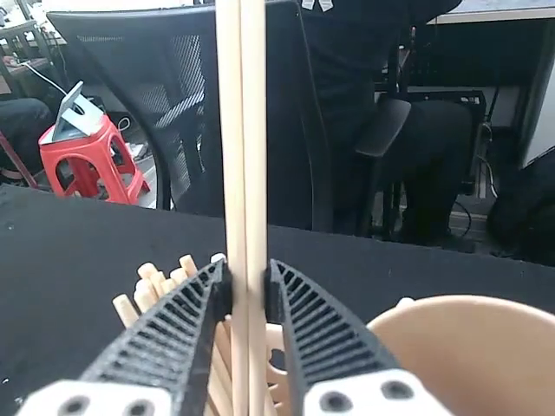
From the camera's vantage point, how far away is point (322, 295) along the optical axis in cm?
10.8

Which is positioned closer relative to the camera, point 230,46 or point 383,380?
point 383,380

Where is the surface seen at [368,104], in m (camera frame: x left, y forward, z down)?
(-0.179, 0.734, -0.183)

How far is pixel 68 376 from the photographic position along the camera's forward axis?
32.2 centimetres

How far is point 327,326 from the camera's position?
98 mm

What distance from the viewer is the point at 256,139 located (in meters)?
0.12

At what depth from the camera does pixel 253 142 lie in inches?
4.64

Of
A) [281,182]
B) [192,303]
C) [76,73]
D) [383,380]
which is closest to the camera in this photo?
[383,380]

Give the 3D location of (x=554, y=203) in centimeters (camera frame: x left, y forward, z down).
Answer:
(-69.5, 97.2, 0.1)

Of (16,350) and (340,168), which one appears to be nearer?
(16,350)

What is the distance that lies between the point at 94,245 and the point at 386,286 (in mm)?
318

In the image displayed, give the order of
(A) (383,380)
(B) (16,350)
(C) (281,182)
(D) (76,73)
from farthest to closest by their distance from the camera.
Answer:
(D) (76,73), (C) (281,182), (B) (16,350), (A) (383,380)

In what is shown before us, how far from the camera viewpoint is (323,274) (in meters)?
0.36

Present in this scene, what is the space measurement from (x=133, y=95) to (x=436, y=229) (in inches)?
32.47

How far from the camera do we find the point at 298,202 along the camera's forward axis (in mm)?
726

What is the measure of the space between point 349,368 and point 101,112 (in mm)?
1383

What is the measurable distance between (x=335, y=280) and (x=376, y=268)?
1.56 inches

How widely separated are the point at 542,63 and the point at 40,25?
1.62 m

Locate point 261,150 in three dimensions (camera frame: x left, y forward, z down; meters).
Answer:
(0.003, 0.120, -0.016)

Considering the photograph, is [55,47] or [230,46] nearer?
[230,46]

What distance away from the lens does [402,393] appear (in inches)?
3.07

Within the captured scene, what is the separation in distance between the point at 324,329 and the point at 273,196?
0.64 meters

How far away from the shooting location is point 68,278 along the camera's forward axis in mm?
411
